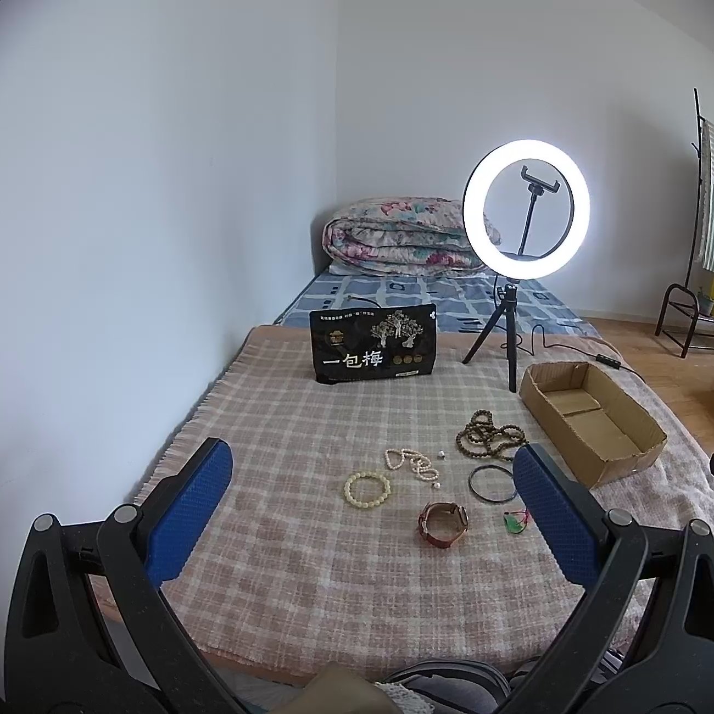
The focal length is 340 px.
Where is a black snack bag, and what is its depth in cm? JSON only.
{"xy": [357, 343], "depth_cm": 62.5}
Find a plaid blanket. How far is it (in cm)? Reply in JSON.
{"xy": [293, 578], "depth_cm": 29.5}
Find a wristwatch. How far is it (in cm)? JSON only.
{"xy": [458, 512], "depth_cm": 35.8}
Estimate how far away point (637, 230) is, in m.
1.586
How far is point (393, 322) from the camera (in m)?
0.620
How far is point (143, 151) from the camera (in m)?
0.349
